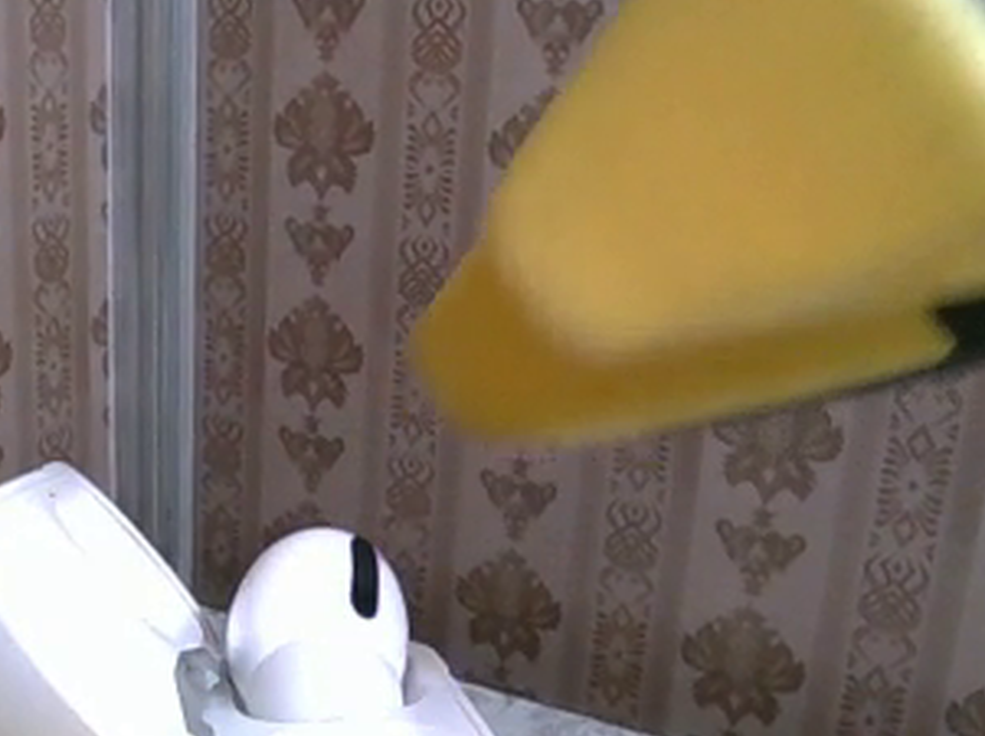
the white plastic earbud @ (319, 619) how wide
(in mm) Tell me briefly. Just about 13mm.
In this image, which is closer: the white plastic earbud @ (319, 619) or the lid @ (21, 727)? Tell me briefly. The lid is in front.
